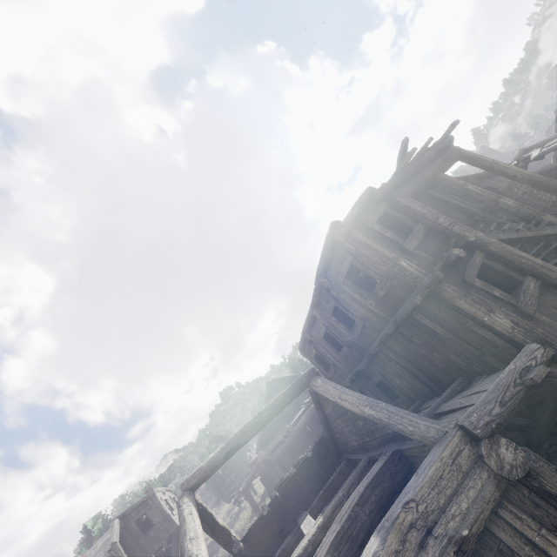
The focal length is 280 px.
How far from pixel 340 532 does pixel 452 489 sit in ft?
8.79

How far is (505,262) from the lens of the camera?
723cm

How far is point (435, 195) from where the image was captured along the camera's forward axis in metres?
12.2

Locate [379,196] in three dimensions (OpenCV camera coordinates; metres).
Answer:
(3.04, -2.48, 8.41)

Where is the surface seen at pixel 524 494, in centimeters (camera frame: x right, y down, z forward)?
(345, 303, 390)

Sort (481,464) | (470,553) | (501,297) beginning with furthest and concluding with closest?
(501,297) > (481,464) > (470,553)

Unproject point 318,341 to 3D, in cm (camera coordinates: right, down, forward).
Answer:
(184, 292, 1291)

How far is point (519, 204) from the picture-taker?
841 centimetres

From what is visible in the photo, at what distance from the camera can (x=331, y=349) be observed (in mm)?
12383

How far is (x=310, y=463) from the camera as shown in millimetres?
10523

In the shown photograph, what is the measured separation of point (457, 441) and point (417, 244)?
15.8ft

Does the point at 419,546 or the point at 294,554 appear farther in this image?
the point at 294,554

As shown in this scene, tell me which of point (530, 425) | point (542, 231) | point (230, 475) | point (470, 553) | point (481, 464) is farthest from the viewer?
point (230, 475)

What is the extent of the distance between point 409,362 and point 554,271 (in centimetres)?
432

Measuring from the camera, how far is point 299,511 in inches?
422

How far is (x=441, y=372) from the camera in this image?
8047mm

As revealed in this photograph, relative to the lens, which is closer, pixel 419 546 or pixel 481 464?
pixel 419 546

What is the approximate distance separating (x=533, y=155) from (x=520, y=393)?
17957 millimetres

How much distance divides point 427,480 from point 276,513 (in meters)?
8.17

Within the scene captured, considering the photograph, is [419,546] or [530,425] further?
[530,425]

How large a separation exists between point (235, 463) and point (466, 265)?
37.0 metres

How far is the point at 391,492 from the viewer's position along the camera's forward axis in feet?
18.8

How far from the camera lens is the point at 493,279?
7.26 metres
